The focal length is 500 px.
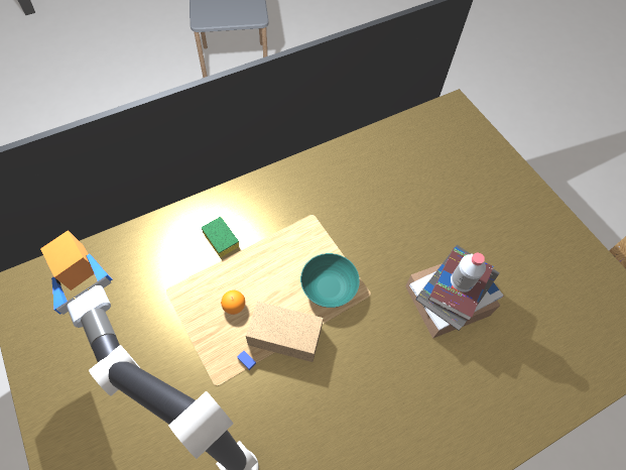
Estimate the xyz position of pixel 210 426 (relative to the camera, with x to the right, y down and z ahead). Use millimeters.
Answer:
(-147, 273, 717)

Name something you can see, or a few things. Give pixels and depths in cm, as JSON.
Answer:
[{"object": "book", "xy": [455, 297], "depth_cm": 136.2}, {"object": "bin", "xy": [68, 260], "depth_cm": 110.6}, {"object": "bottle", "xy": [468, 272], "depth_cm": 128.7}, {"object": "bowl", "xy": [330, 279], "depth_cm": 153.6}]

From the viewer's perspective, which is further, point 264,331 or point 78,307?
point 264,331

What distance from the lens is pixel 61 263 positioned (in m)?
1.104

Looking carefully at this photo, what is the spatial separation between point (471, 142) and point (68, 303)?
142.8 centimetres

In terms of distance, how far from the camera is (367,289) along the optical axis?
1.528 meters

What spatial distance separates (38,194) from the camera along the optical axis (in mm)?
1467

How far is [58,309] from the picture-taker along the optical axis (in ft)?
3.468

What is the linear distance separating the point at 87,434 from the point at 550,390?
1254 millimetres

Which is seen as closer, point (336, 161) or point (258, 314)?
point (258, 314)

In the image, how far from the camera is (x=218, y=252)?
154.3 cm

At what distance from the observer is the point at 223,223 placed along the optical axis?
1.587 meters

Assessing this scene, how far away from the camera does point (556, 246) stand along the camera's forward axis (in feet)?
5.349

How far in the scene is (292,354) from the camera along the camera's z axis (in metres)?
1.395

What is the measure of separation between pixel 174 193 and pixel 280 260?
49.5cm

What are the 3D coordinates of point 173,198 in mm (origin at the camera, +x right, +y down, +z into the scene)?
(-498, -132, 1791)

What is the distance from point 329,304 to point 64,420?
0.775 meters
